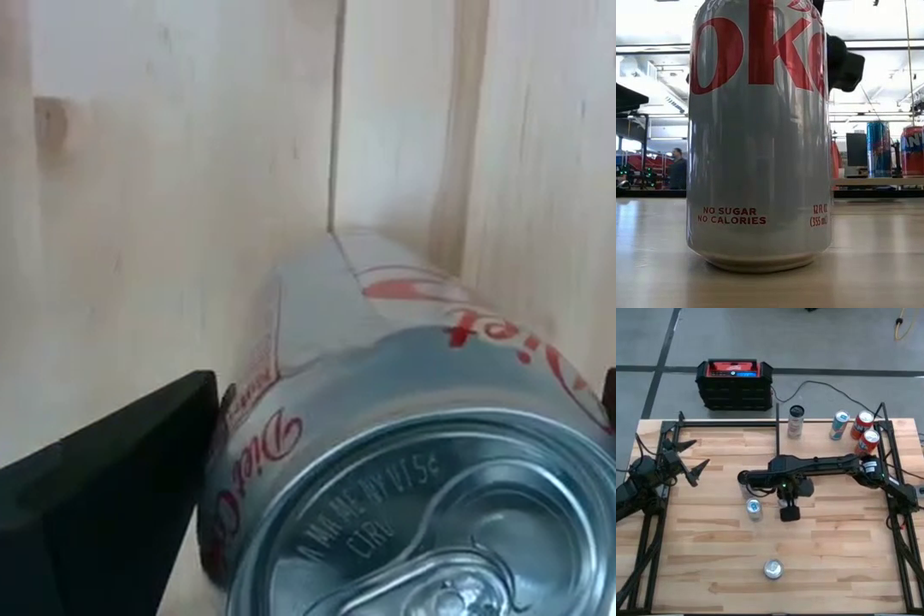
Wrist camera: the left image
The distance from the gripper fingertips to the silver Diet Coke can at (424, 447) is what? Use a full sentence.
The gap from the gripper tips to the silver Diet Coke can at (424, 447) is around 3.4 centimeters.
